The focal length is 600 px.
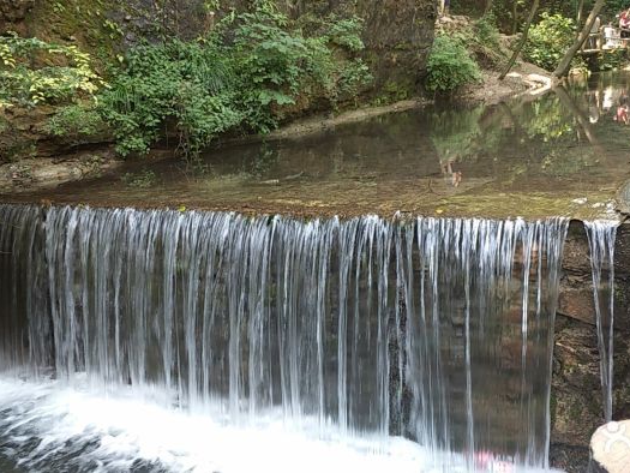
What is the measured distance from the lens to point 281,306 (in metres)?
5.54

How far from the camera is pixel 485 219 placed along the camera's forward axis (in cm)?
469

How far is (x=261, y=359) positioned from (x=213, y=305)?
0.71 meters

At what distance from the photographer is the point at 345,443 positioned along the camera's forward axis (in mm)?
5373

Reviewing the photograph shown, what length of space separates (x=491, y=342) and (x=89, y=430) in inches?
157

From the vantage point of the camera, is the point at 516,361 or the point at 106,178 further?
the point at 106,178

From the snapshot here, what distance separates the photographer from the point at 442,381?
193 inches

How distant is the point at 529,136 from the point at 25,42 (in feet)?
24.4

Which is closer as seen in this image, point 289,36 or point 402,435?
point 402,435

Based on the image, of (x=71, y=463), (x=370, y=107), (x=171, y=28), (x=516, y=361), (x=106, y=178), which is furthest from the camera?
(x=370, y=107)

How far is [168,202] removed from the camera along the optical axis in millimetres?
6531

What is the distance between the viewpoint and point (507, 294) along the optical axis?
15.0ft

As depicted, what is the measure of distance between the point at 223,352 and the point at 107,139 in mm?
4743

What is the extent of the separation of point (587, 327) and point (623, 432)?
3269 millimetres

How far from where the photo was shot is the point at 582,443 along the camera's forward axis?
4487mm

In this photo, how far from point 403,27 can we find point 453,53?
7.10ft

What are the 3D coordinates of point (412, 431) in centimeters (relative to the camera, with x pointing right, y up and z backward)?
(85, -169, -514)

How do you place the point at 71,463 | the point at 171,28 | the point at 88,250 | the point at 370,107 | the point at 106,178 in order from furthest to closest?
the point at 370,107, the point at 171,28, the point at 106,178, the point at 88,250, the point at 71,463

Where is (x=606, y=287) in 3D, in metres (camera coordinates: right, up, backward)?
(2.16, -0.38, -4.29)

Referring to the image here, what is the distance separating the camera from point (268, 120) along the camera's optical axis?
11320 mm

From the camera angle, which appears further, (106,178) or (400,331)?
(106,178)

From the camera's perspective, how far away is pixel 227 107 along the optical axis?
10304mm

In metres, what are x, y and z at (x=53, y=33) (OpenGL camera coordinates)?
(-3.80, 2.97, -8.98)
